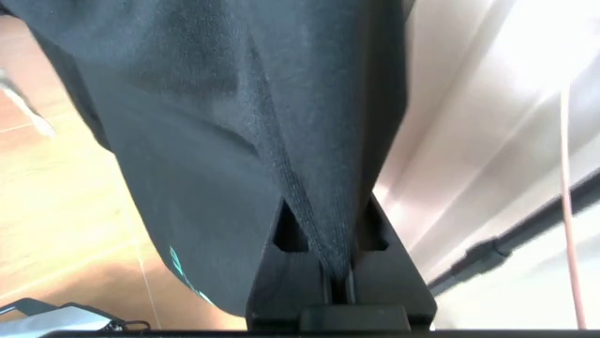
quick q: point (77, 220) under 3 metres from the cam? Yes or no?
yes

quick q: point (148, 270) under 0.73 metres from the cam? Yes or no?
no

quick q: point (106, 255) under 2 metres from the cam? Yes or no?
yes

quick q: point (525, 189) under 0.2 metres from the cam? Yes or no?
no

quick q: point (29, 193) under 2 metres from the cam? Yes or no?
yes

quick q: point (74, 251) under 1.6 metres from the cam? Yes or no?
yes

